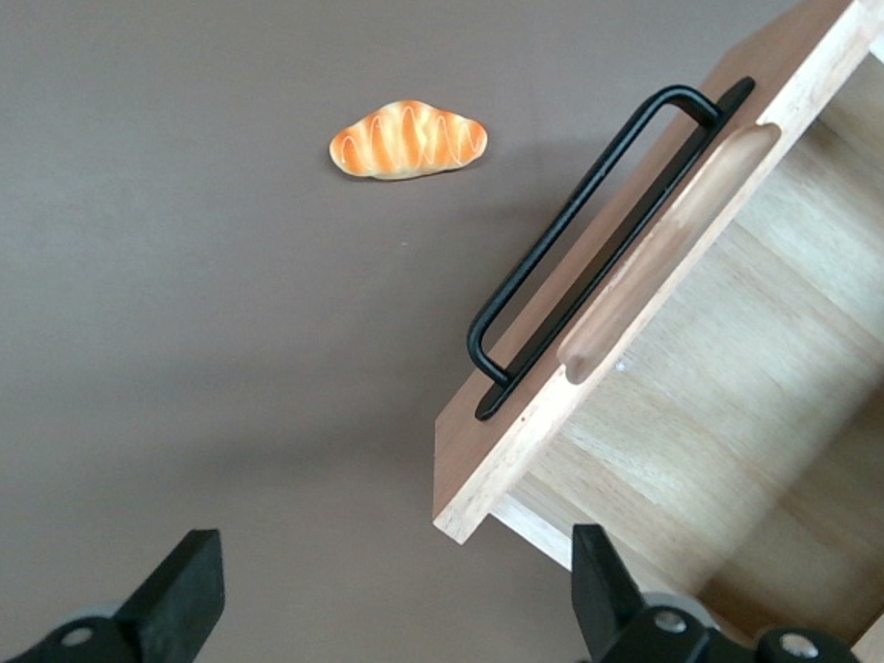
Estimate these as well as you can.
Estimate where the small orange bread roll is relative to the camera in 3D, returning x, y, z in cm with axes x right, y down, z forward. (-2.2, -14.8, 49.5)
Camera-frame coordinates of the handle (x right, y down, z forward), in cm? (11.3, -9.7, 26.6)
